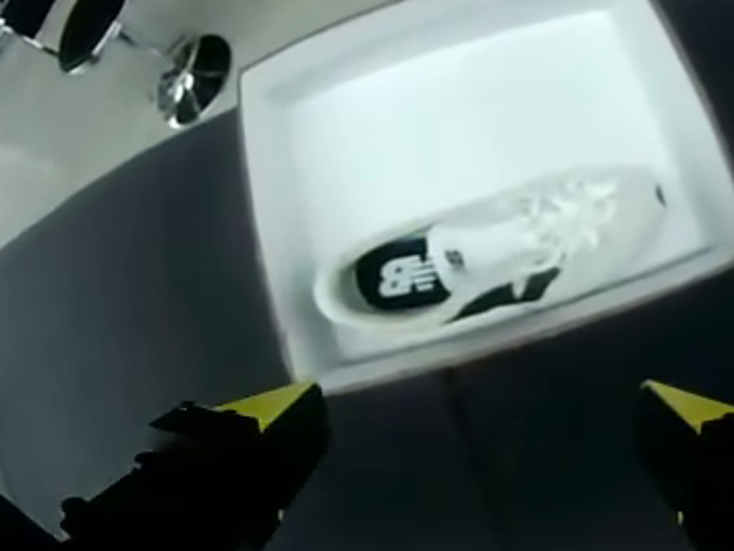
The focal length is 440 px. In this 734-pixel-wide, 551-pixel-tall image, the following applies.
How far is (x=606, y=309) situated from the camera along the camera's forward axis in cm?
26.7

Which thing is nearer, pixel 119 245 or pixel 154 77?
pixel 119 245

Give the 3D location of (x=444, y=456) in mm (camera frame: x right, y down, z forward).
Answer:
(67, 180, 403)

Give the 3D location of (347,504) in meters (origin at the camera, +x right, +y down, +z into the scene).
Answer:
(-0.036, 0.250, 0.437)

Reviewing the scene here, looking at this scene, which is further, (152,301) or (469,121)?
(152,301)

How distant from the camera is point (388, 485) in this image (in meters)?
0.422

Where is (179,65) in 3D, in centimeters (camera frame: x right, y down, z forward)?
(-74.2, -72.3, 138.6)

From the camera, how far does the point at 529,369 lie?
378 mm

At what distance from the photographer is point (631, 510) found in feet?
1.126

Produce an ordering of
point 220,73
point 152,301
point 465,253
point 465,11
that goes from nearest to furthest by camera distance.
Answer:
point 465,253 < point 465,11 < point 152,301 < point 220,73

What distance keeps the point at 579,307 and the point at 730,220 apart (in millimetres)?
148

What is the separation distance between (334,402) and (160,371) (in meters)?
0.249

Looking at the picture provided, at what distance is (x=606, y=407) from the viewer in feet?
1.163

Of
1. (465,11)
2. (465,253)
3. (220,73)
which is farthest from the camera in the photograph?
(220,73)

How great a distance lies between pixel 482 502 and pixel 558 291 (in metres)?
0.234

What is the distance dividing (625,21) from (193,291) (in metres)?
0.553

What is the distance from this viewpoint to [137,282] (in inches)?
20.85

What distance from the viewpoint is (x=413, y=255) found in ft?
1.196

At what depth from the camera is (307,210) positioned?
44.0 cm

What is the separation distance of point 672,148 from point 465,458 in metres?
0.365

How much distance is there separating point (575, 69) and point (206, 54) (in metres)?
1.468

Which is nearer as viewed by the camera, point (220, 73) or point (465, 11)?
point (465, 11)

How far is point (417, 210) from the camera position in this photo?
407 mm
